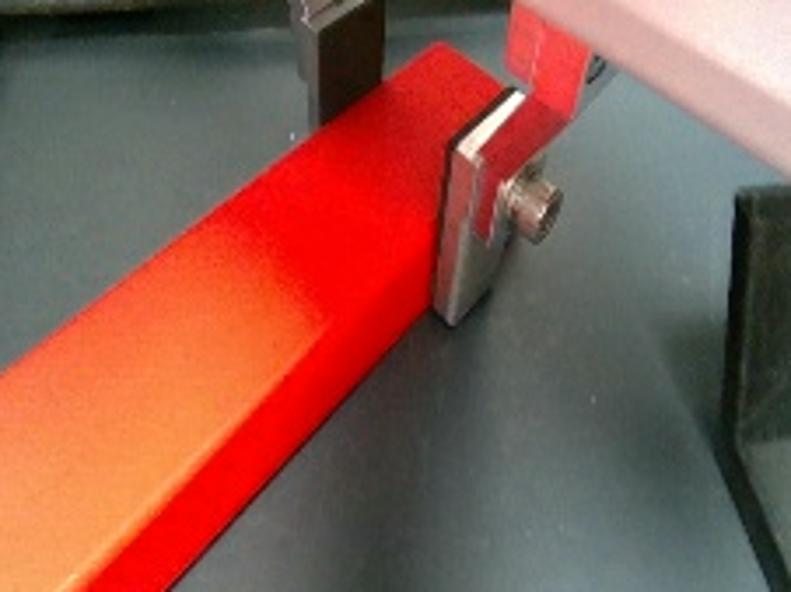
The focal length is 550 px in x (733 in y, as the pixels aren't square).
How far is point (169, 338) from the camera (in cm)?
12.7
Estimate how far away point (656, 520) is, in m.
0.116
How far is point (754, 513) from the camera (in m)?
0.112
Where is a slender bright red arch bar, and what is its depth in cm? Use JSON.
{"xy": [85, 478], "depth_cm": 11.1}
